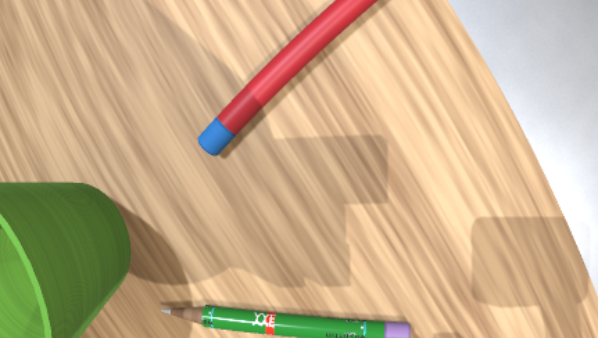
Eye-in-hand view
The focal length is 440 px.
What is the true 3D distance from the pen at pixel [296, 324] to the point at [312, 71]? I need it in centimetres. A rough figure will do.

11

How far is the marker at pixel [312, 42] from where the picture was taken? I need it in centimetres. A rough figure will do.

16

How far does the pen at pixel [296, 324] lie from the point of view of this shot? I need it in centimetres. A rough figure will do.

18

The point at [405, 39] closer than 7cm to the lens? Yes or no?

no

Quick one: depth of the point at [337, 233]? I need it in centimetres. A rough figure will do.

18

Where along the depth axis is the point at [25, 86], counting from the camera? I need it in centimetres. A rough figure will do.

20

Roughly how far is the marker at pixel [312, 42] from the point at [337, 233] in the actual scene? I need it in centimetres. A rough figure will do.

8

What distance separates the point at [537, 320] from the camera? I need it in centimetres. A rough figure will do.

17

